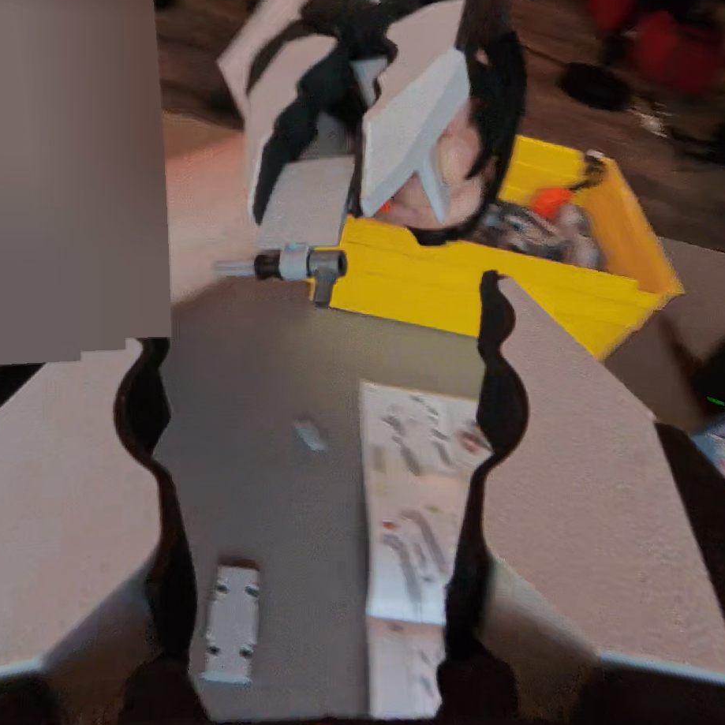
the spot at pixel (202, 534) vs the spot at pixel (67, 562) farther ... The spot at pixel (202, 534)
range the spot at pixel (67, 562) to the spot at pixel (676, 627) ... 6.5 cm
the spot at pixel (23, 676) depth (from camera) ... 6.1 cm
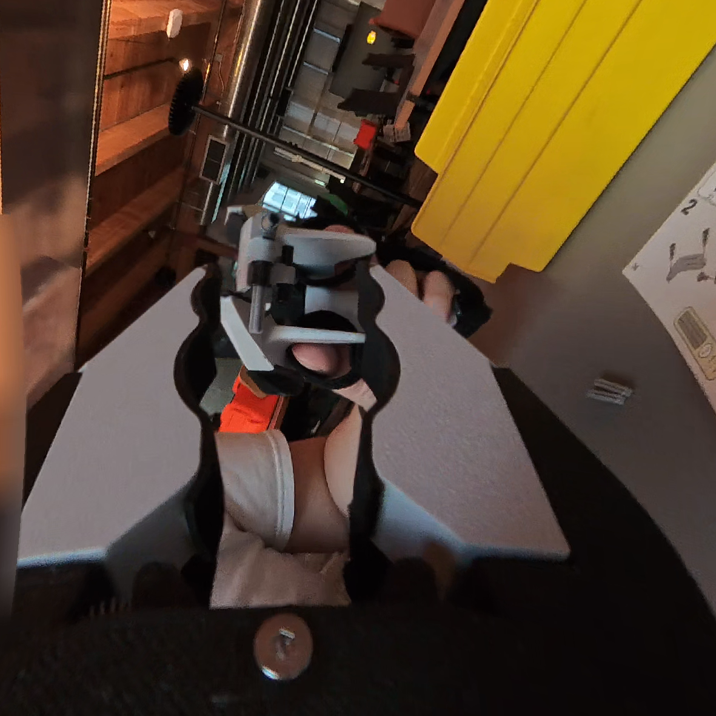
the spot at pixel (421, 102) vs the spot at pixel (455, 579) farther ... The spot at pixel (421, 102)
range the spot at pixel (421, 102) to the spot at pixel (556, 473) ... 156.6 cm
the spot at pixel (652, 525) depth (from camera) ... 7.5 cm
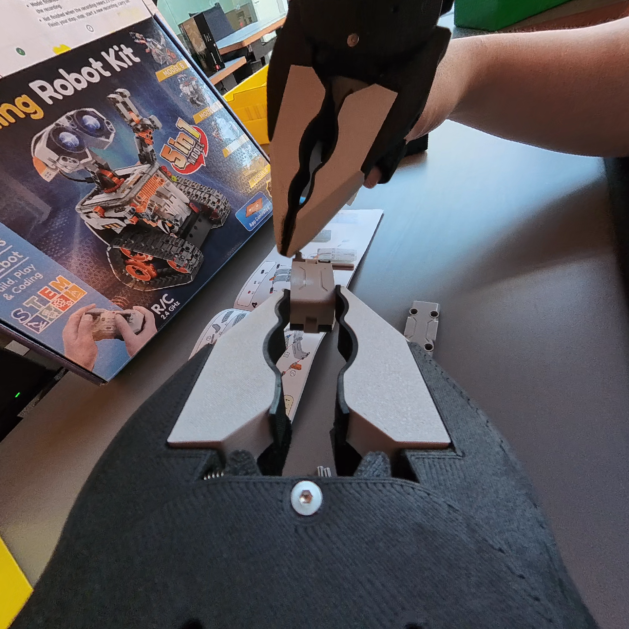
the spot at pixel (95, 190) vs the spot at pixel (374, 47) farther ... The spot at pixel (95, 190)
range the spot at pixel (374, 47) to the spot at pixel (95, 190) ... 26.1 cm
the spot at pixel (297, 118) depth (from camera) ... 14.8 cm
